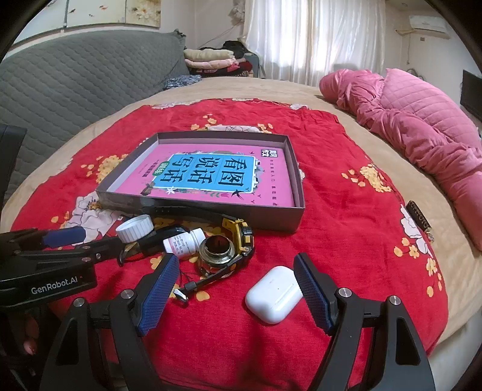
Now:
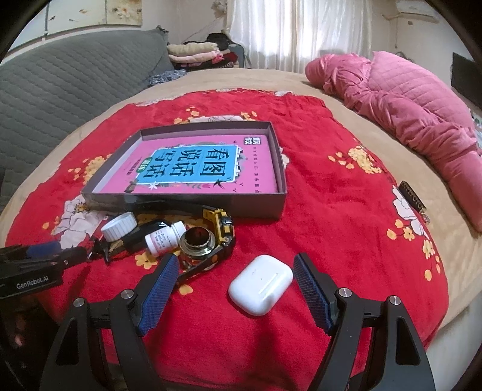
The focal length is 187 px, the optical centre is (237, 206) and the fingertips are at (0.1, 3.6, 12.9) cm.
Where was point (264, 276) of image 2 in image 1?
[281, 286]
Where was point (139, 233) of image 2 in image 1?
[156, 237]
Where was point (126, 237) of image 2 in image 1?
[142, 239]
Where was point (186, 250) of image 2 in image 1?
[205, 258]
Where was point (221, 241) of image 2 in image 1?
[241, 250]
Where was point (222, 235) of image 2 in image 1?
[242, 244]
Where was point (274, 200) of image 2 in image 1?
[291, 214]
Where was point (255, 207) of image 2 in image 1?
[274, 220]
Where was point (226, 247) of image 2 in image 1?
[245, 257]
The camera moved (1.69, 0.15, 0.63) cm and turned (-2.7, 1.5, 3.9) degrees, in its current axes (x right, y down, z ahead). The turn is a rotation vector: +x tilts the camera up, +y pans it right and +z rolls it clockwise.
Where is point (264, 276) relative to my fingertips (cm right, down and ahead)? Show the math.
Same point in image 1: (281, 286)
Lens distortion: too large to triangulate
Depth by eye ≈ 15.7 cm
Right of the camera ≈ 2.4 cm
Down from the camera ≈ 6.2 cm
From the fingertips = (right, down, depth) − fingertips = (2.4, 6.2, 15.7) − (0.1, 3.6, 12.9) = (2.3, 2.6, 2.8) cm
Between the fingers? no
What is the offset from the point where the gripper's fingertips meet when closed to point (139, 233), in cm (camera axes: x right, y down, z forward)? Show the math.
Same point in image 1: (156, 237)
Lens distortion: too large to triangulate
Depth by eye ≈ 19.3 cm
Right of the camera ≈ -11.4 cm
Down from the camera ≈ 3.1 cm
From the fingertips = (right, down, depth) − fingertips = (-11.4, 3.1, 19.3) − (0.1, 3.6, 12.9) = (-11.5, -0.5, 6.4) cm
Between the fingers? no
